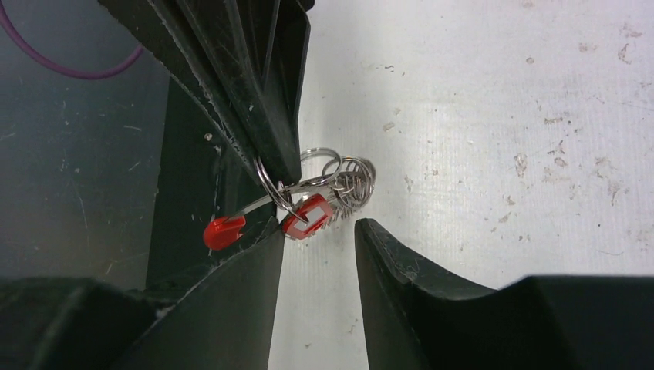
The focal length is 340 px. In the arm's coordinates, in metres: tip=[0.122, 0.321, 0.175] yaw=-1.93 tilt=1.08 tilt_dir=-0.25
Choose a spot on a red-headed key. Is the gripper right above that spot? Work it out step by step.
Red-headed key: pixel (294, 225)
Where the gripper would land: (317, 225)
Gap right in the image ~ -0.009 m
Gap up in the image ~ 0.000 m
Image right, in the arm's axes = (cos(yaw), sin(yaw)) = (cos(-1.93), sin(-1.93)) = (-0.352, -0.936)
Image up, in the arm's axes = (-sin(yaw), cos(yaw)) = (0.936, -0.352)
Move = gap right * image right + gap up * image up = -0.009 * (-0.352, -0.936) + 0.000 * (0.936, -0.352) = (0.003, 0.008) m
Goal = tip + move = (0.122, 0.321) + (0.003, 0.008) = (0.125, 0.329) m
Distance to move = sqrt(0.003**2 + 0.008**2) = 0.009 m
Lined up (within 0.02 m)? 0.009 < 0.02, so yes
